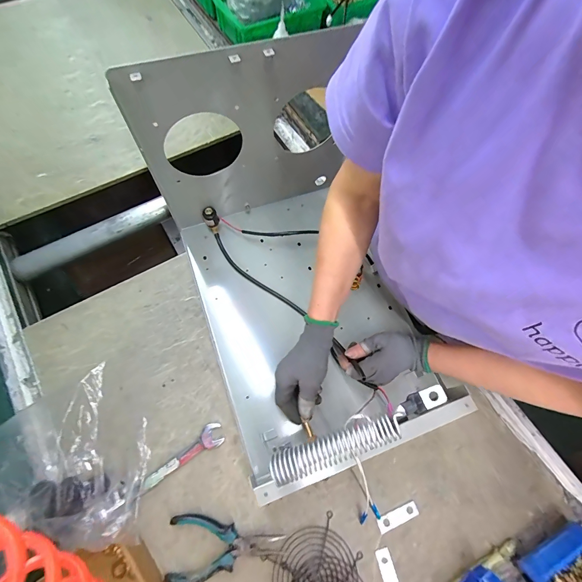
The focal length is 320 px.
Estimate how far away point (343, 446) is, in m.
0.339
